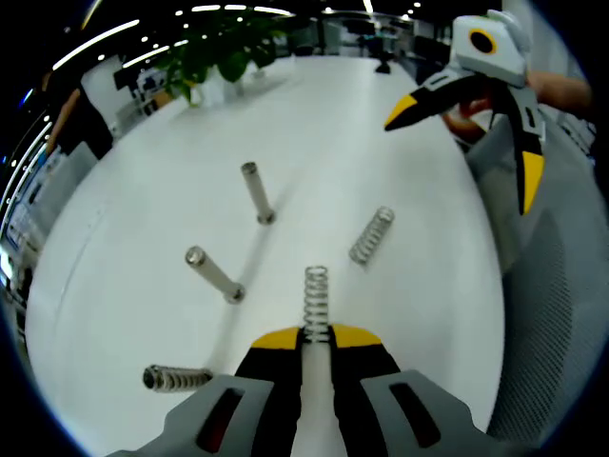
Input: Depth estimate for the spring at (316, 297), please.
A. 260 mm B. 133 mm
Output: B. 133 mm
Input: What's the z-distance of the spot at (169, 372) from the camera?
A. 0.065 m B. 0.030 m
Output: A. 0.065 m
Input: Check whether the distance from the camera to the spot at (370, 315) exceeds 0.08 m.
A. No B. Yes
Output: B. Yes
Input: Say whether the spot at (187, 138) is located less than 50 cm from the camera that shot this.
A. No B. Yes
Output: B. Yes
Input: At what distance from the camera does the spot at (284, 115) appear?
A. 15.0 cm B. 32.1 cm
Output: B. 32.1 cm
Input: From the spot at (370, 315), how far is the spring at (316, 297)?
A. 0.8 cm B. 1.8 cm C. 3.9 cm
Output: C. 3.9 cm
